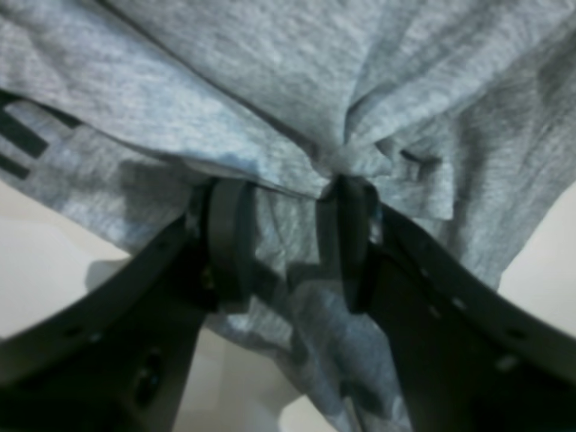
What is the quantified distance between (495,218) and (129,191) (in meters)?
0.124

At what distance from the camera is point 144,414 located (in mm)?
69

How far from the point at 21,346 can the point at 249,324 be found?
7.2 centimetres

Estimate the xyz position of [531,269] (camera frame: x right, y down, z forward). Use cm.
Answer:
(10.6, 2.3, 13.5)

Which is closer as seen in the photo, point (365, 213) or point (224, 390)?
point (365, 213)

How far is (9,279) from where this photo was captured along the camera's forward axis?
0.381ft

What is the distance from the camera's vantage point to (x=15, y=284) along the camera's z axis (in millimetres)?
117

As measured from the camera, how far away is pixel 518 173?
0.111m

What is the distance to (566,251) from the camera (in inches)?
5.29

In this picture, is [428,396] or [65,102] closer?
[428,396]

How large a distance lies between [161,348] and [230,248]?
26 mm

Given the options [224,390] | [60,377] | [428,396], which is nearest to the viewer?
[60,377]

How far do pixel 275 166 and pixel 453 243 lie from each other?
2.77 inches

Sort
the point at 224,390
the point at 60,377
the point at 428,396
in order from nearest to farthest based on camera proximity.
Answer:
the point at 60,377 < the point at 428,396 < the point at 224,390

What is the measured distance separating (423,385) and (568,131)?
0.105 metres

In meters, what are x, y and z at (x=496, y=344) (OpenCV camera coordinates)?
(0.032, 0.020, 0.048)

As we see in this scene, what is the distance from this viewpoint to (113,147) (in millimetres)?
103

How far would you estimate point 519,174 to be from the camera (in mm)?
112

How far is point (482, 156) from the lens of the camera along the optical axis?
0.109 m

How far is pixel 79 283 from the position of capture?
119mm

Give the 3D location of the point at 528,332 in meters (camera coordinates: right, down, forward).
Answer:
(0.039, 0.019, 0.050)

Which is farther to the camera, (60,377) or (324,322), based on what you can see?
(324,322)

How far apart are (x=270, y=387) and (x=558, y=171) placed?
0.140 metres
